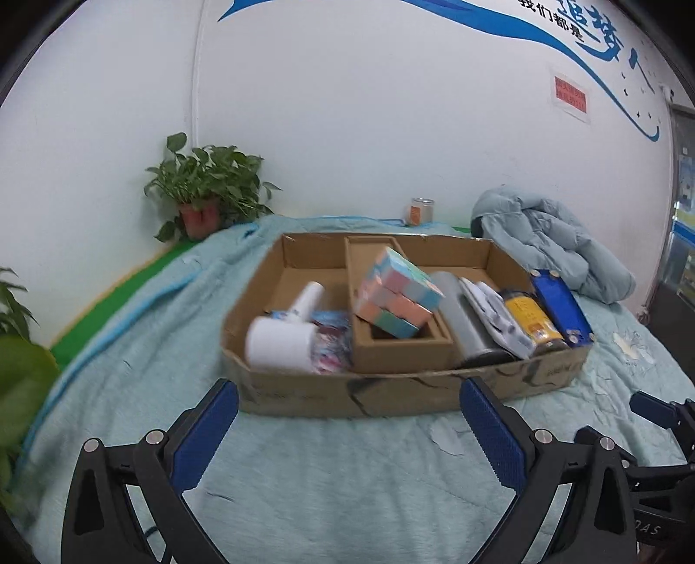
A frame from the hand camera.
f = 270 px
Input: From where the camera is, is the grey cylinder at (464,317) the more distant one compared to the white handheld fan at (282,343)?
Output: Yes
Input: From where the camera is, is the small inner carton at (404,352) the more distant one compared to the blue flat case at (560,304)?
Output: No
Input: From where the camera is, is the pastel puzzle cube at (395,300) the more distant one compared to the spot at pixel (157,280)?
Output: No
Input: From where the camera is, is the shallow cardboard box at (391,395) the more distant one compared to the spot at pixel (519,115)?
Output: No
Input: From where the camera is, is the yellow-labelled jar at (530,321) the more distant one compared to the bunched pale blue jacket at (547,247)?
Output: No
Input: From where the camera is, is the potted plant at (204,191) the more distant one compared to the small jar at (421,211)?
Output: No
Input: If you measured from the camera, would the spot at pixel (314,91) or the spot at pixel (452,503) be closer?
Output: spot at pixel (452,503)
